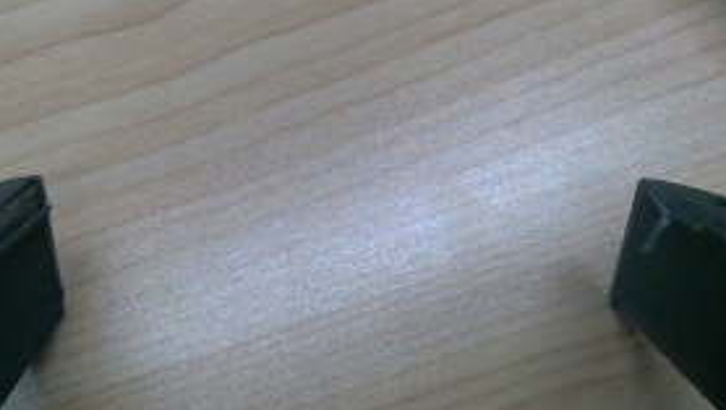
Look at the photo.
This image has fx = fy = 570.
From the camera, how far is the spot at pixel x=32, y=139 in centimetres? Number only.

10.2

What's the camera's distance to the spot at pixel x=510, y=40 in centimetres? Number only.

12.5

The spot at pixel x=562, y=374 is how far from the camera in centimetres? Number only.

9.9

